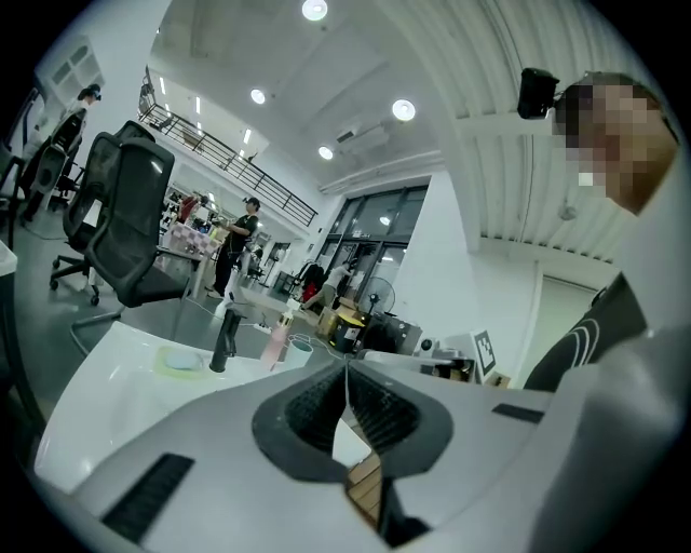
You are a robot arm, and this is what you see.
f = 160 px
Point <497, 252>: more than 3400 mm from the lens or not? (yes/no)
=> no
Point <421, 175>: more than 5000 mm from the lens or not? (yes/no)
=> no
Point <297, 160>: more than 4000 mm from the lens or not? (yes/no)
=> yes
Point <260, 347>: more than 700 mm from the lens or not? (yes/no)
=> yes
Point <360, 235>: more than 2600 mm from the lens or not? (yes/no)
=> yes
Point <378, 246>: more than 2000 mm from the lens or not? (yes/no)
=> yes
